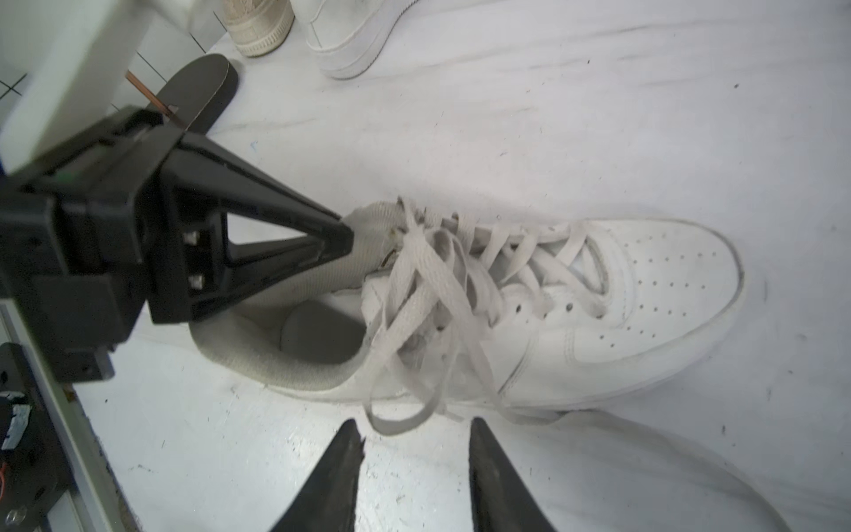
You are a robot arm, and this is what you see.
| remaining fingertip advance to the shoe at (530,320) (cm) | 6.6 |
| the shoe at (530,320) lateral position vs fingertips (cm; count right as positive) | 6.0 |
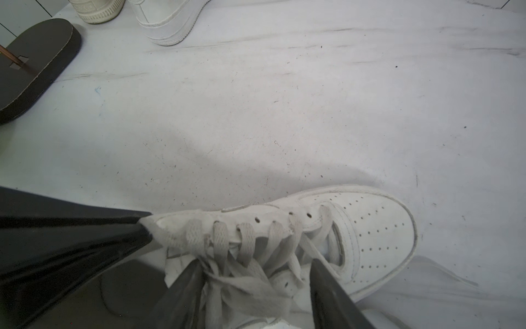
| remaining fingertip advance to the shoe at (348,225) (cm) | 4.7 |
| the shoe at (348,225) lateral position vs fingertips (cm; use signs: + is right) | 7.1 |
